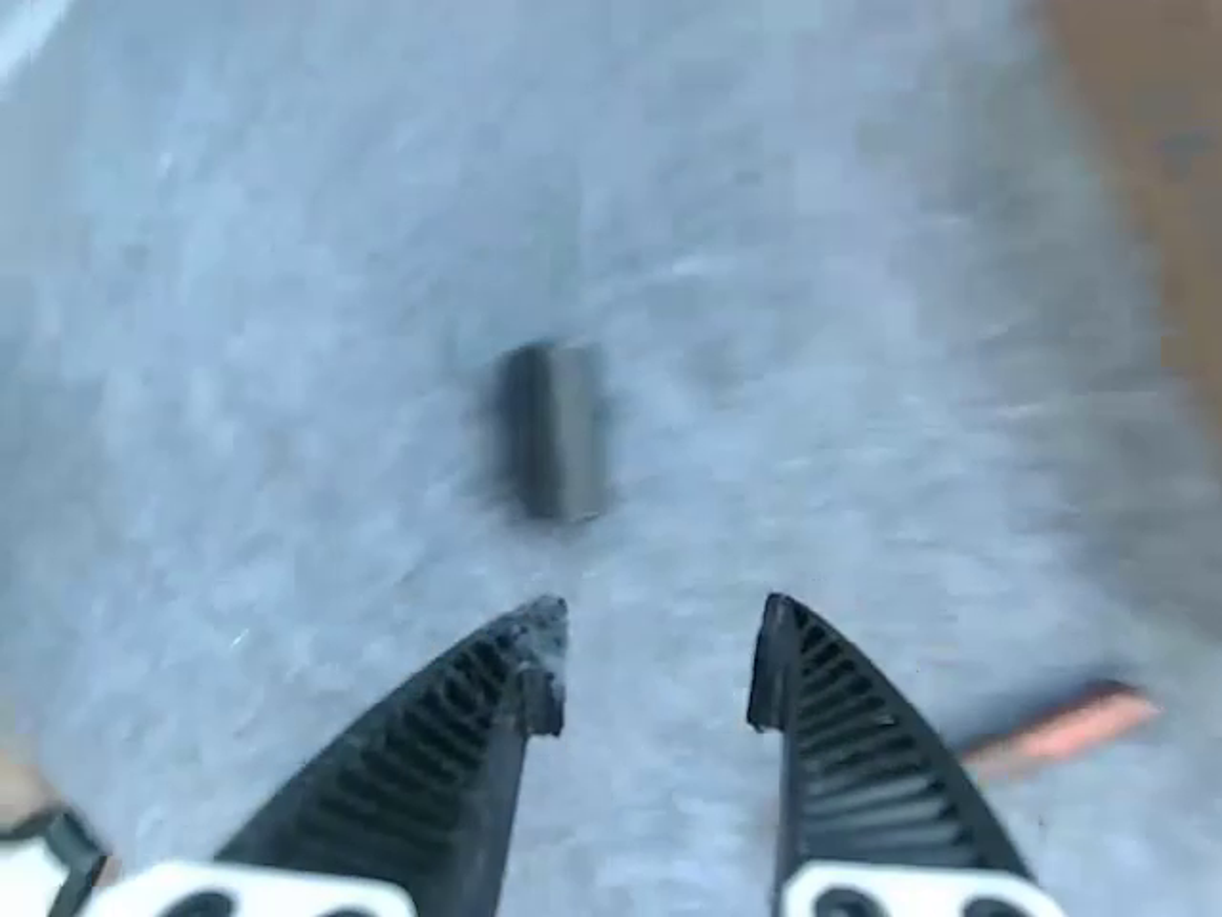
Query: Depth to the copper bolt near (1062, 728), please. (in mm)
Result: It's roughly 170 millimetres from the lens.
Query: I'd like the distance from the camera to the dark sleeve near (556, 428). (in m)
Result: 0.160 metres, roughly.
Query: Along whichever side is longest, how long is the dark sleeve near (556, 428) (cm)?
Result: Probably 3.5 centimetres.
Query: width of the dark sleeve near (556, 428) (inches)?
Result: Around 0.9 inches, I'd say.
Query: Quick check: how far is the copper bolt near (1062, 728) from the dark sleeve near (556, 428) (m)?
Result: ~0.115 metres
